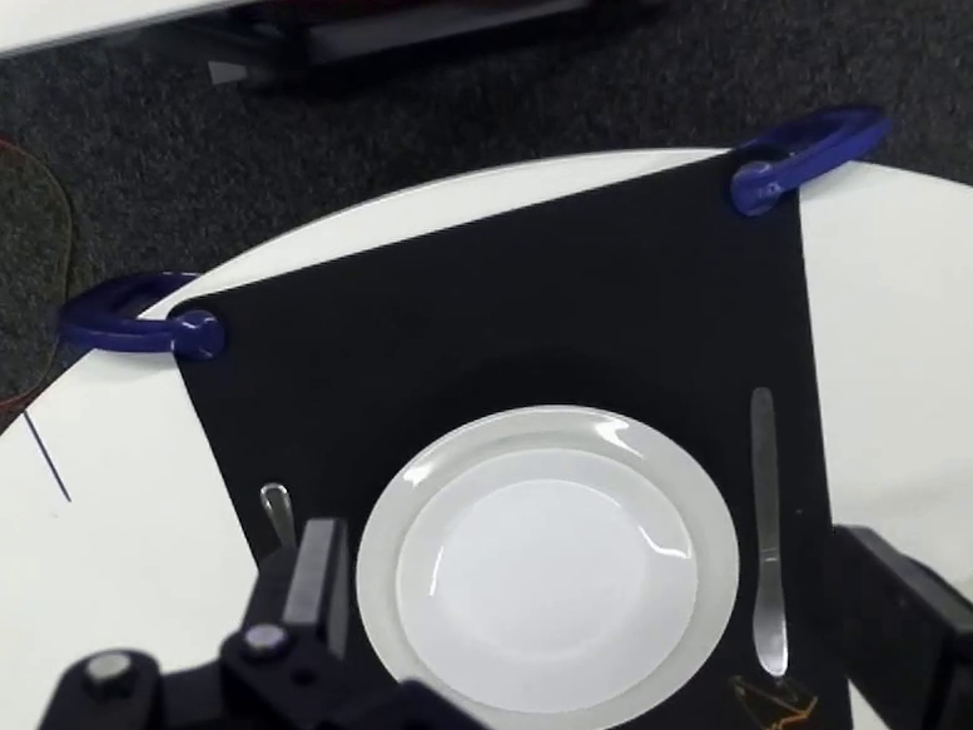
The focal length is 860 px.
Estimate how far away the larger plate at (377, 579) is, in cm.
57.3
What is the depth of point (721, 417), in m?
0.53
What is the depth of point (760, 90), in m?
1.15
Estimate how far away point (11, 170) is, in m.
1.24
